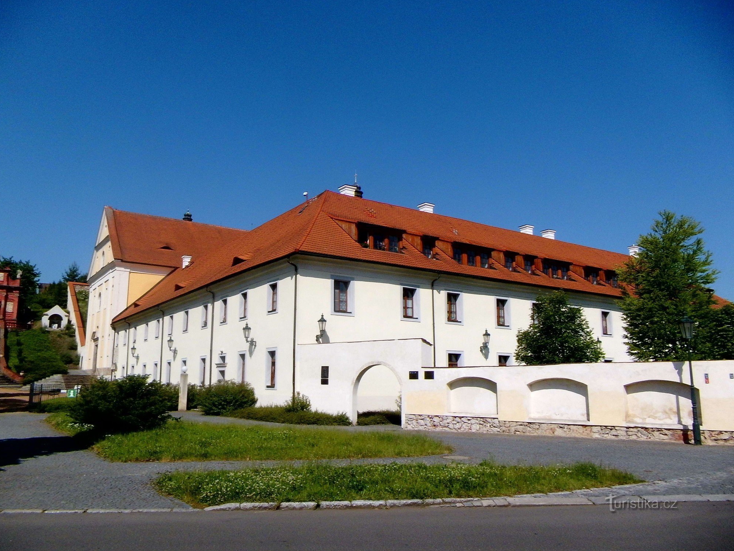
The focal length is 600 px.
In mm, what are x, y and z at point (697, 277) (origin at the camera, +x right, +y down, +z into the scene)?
(14134, 104, 26082)

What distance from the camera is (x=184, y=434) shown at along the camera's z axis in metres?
15.4

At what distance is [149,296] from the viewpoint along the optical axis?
47815mm

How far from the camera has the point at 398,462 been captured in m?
11.7

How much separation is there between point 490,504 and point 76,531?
17.4ft

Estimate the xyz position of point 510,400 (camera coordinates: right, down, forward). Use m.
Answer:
(4.66, 4.07, 19.74)

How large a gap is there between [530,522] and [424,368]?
1361 cm

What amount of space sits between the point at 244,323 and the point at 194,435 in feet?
47.8

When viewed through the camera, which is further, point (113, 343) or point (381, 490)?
point (113, 343)

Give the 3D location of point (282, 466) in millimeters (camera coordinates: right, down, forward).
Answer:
(-1530, 3461, 10904)

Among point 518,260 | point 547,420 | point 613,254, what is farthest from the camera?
point 613,254

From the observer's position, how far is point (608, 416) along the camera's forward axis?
1799cm

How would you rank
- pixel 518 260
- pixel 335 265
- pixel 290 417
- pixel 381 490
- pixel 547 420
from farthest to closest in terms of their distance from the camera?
pixel 518 260, pixel 335 265, pixel 290 417, pixel 547 420, pixel 381 490

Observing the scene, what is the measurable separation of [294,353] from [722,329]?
17.5 m

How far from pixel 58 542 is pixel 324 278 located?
20378 mm

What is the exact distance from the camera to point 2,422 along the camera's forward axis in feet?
72.6

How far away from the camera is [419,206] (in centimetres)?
3950

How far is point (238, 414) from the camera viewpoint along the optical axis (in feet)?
82.0

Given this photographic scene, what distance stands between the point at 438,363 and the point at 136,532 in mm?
23156

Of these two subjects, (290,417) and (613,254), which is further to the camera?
(613,254)

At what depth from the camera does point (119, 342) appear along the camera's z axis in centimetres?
5097

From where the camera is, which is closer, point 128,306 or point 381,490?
point 381,490

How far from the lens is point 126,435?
48.9ft
